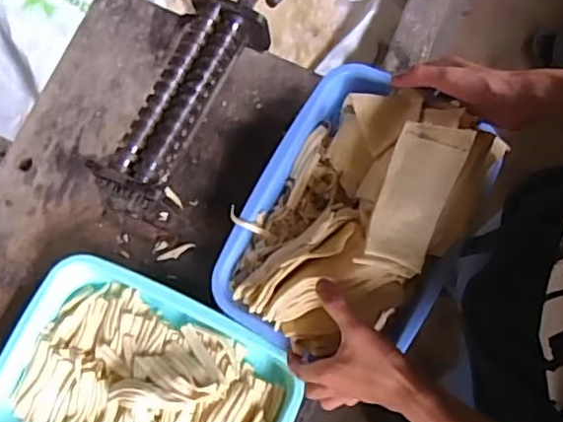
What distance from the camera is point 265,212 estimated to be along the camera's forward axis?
25.53 inches

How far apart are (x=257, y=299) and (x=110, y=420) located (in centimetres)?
22.3

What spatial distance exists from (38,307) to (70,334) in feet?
0.156

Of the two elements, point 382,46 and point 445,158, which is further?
point 382,46

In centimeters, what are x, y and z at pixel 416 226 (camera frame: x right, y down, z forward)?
(13.4, 1.5, 56.6)

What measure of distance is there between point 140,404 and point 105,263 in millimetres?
161

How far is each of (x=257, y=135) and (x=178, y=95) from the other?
260 millimetres

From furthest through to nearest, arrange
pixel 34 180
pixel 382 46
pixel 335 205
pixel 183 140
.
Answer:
pixel 382 46 → pixel 34 180 → pixel 335 205 → pixel 183 140

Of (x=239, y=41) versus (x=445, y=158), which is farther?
(x=445, y=158)

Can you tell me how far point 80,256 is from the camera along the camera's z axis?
0.685 m

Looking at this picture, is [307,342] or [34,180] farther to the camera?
[34,180]

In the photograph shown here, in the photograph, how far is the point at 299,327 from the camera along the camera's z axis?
1.947ft

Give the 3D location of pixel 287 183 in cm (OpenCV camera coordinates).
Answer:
(0.9, -3.0, 66.5)

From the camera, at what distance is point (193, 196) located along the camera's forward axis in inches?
28.36

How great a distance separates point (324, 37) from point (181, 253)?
1.080 m

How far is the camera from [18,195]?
75.9cm

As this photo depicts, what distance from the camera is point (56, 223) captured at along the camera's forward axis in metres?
0.743

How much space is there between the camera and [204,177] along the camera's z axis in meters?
0.726

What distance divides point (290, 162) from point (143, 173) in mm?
230

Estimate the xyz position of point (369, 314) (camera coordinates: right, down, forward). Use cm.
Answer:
(8.9, 10.3, 57.6)

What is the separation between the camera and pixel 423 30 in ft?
4.612

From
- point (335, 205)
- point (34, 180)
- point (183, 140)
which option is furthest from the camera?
point (34, 180)

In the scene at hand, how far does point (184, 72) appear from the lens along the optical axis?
0.484 meters
